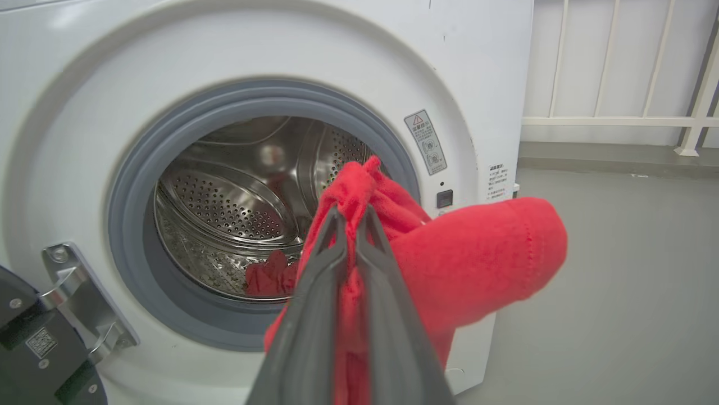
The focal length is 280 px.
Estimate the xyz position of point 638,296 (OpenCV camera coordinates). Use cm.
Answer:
(75.6, 27.1, 71.1)

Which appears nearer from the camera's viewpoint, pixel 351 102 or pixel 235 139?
pixel 351 102

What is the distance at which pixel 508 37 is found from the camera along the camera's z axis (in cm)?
28.1

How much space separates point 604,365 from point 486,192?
0.58 m

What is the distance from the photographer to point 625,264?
817 mm

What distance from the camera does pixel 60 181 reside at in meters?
0.23

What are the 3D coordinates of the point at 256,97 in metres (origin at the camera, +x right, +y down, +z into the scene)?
(-0.092, -0.090, 0.252)

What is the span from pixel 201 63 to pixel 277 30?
2.72 inches

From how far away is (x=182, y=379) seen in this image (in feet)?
1.16

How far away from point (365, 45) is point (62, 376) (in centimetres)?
40.3

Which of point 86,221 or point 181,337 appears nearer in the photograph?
point 86,221

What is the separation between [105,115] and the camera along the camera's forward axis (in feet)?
0.74

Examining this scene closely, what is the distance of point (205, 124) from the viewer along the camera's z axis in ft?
0.81

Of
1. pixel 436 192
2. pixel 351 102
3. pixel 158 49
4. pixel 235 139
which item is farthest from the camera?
pixel 235 139

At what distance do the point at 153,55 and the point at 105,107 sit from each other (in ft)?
0.20

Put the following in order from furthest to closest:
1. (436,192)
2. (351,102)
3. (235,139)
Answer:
1. (235,139)
2. (436,192)
3. (351,102)

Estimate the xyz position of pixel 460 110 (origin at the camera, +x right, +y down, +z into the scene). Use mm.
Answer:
(111, -92, 298)

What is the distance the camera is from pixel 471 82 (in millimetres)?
289

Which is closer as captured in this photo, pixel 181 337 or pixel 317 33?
pixel 317 33

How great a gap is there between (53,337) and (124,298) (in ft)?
0.23

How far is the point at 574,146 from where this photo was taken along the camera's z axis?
58.67 inches

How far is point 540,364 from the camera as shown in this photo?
24.00 inches

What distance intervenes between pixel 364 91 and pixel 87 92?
23.3 centimetres
